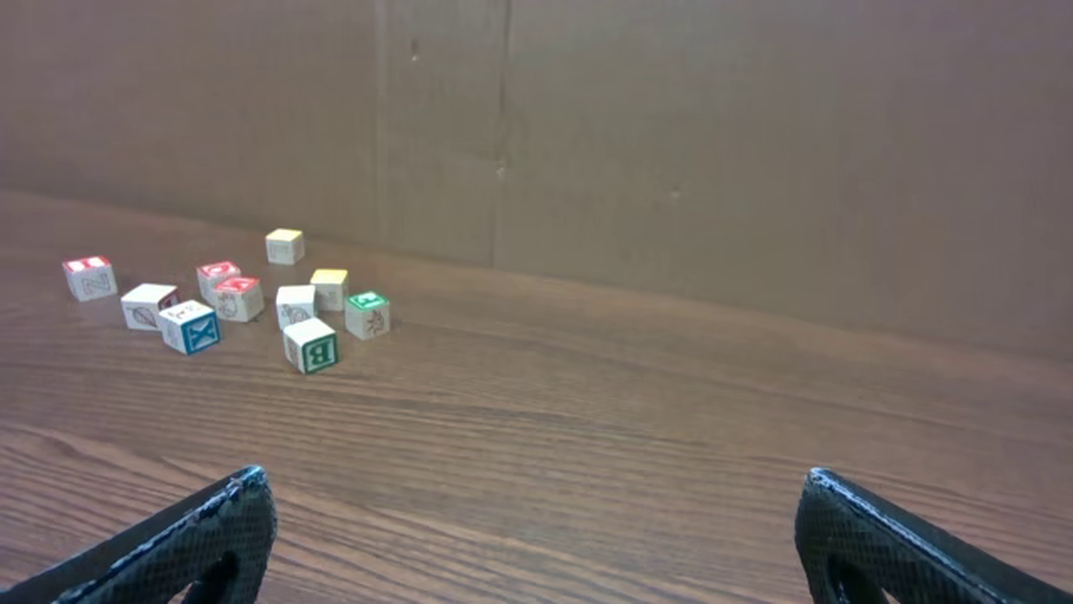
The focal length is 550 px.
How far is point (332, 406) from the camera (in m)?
0.393
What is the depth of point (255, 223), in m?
0.708
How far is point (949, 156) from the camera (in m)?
0.503
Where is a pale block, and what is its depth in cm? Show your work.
Position in the image: (151, 296)
Endpoints: (150, 284), (150, 329)
Apparent span = 329 - 284 = 45 px
Physical span ≈ 3.9 cm
Depth = focal length × physical span / apparent span = 550 × 3.9 / 45 = 47.7 cm
